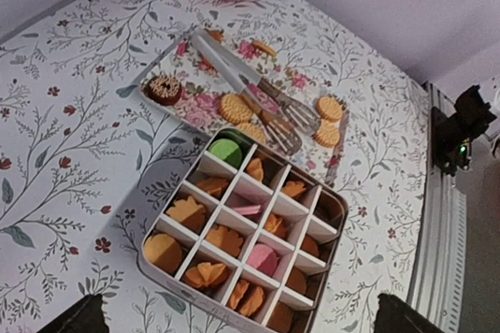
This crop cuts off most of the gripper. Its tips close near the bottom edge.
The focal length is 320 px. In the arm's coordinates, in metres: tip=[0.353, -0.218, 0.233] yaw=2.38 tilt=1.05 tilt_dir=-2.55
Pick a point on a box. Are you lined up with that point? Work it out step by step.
Box: pixel (315, 216)
Where the gripper would land if lowered straight down: (159, 327)
Offset right in the picture ≈ 0.154 m
Offset up in the picture ≈ 0.122 m
Picture right, in the arm's axes = (cos(yaw), sin(yaw)) = (cos(2.38), sin(2.38)) = (-0.724, 0.690)
Picture up, in the arm's axes = (-sin(yaw), cos(yaw)) = (-0.690, -0.724)
Move = offset right × picture right + offset up × picture up = 0.154 × (-0.724, 0.690) + 0.122 × (-0.690, -0.724) = (-0.196, 0.018) m
Target = tip + move = (0.353, -0.218) + (-0.196, 0.018) = (0.157, -0.200) m
Distance to move = √((-0.196)² + 0.018²) = 0.197 m
Lined up (within 0.02 m)? 0.197 ≥ 0.02, so no
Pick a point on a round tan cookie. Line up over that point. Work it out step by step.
Round tan cookie: pixel (235, 110)
Where the gripper would land if lowered straight down: (159, 327)
Offset right in the picture ≈ 0.070 m
Offset up in the picture ≈ 0.276 m
Picture right, in the arm's axes = (cos(yaw), sin(yaw)) = (cos(2.38), sin(2.38)) = (-0.724, 0.690)
Picture up, in the arm's axes = (-sin(yaw), cos(yaw)) = (-0.690, -0.724)
Move = offset right × picture right + offset up × picture up = 0.070 × (-0.724, 0.690) + 0.276 × (-0.690, -0.724) = (-0.241, -0.152) m
Target = tip + move = (0.353, -0.218) + (-0.241, -0.152) = (0.112, -0.370) m
Distance to move = √((-0.241)² + (-0.152)²) = 0.285 m
Lined up to begin with (within 0.02 m)? 0.285 ≥ 0.02, so no
